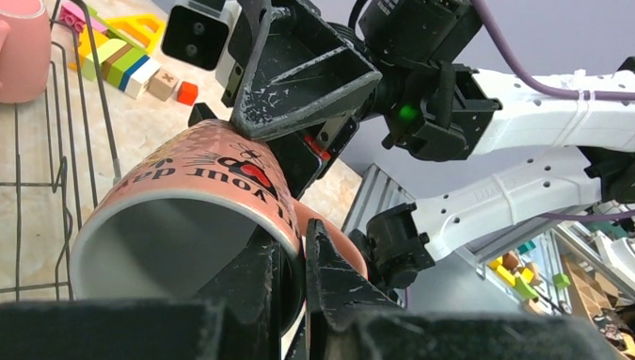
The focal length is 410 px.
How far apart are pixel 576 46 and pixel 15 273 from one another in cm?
78.0

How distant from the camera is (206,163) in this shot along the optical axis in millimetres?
117

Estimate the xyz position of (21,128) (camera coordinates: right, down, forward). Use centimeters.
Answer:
(-33.8, -5.8, 43.9)

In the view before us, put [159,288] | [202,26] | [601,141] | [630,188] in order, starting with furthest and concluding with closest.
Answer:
1. [630,188]
2. [601,141]
3. [202,26]
4. [159,288]

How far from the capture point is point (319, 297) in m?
0.076

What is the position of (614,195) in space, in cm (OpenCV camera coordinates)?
(30.7, 1.6, 43.5)

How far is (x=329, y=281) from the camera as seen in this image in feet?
0.285

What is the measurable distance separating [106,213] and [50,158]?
0.413 meters

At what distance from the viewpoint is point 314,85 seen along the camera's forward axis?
198mm

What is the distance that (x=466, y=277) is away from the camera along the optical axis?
0.805 meters

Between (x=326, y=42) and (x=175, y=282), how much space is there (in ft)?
0.450

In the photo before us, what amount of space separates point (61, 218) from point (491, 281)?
77.8 cm

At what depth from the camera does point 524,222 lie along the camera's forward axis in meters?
0.800

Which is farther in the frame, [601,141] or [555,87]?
[601,141]

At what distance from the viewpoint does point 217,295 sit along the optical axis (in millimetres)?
78

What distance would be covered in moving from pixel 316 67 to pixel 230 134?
0.069m

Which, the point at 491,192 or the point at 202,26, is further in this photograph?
the point at 491,192

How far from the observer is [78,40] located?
21.99 inches

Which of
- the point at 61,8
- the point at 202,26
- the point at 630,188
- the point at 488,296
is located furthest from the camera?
the point at 488,296

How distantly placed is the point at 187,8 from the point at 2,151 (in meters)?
0.304

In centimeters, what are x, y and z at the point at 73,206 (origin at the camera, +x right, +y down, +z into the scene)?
(-26.5, 2.9, 42.4)

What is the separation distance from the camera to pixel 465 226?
48.2 cm

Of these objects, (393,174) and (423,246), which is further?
(393,174)
